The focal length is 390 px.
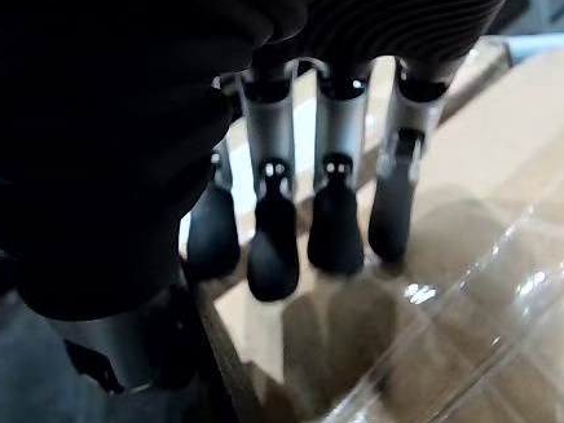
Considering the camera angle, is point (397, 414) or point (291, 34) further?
point (397, 414)

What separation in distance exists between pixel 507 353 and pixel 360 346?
0.041 metres

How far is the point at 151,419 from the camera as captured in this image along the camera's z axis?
0.146m

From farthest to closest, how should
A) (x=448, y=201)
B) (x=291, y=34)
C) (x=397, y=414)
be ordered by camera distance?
(x=448, y=201)
(x=397, y=414)
(x=291, y=34)

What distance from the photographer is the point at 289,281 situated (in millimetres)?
109

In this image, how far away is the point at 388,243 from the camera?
0.129 meters

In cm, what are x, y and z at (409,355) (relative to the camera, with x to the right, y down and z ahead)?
(3.8, 4.3, 11.8)

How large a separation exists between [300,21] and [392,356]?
97 mm

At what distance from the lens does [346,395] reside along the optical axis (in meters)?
0.115

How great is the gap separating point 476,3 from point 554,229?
0.309 ft

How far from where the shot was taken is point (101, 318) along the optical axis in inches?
3.53

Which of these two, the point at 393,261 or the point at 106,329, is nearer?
the point at 106,329

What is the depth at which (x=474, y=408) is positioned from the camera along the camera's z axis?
0.105 m

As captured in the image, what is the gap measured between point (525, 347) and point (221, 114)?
0.105 m

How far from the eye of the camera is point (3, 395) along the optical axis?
18.0 centimetres

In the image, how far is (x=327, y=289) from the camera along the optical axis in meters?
0.141

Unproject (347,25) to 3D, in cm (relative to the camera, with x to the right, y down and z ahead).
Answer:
(1.4, -3.9, 8.3)

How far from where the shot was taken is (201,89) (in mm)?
63

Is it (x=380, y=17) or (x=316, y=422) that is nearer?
(x=380, y=17)

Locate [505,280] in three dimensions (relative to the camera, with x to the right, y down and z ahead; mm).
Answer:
(72, 22, 125)

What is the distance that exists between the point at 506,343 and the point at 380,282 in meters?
0.040

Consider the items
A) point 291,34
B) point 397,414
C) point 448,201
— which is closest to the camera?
point 291,34
